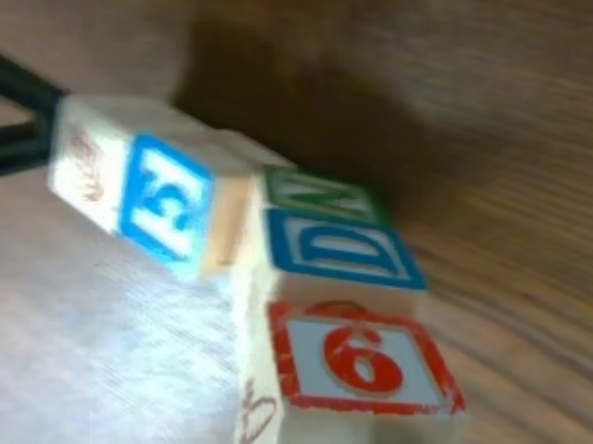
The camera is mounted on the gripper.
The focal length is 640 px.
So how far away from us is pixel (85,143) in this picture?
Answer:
Looking through the camera, pixel (85,143) is about 18.7 cm away.
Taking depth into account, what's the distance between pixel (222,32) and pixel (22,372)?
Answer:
Pixel (222,32) and pixel (22,372) are 18.4 cm apart.
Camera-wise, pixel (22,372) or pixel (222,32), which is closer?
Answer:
Weighing pixel (22,372) against pixel (222,32) for camera distance, the nearer is pixel (222,32).
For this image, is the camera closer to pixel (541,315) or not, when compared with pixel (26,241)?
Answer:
Yes
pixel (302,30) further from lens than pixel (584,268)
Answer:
Yes
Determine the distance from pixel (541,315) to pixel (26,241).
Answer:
A string stretched from pixel (541,315) to pixel (26,241) would measure 21.1 cm.
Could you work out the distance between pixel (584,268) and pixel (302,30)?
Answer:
Straight-line distance, pixel (584,268) to pixel (302,30): 9.7 cm.
